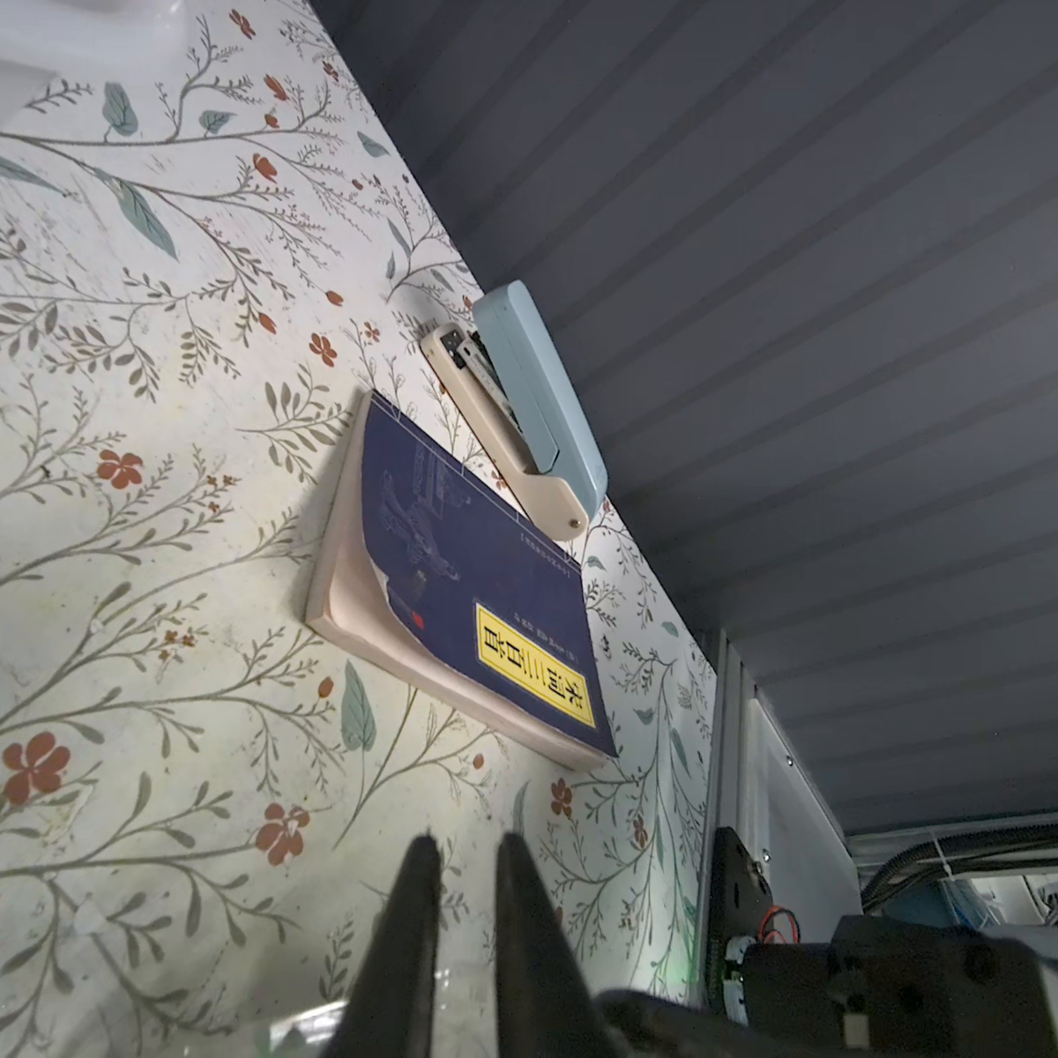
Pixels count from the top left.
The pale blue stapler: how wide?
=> 6.3 cm
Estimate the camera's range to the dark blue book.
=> 27.3 cm
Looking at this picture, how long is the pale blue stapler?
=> 13.5 cm
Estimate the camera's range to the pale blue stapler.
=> 35.5 cm
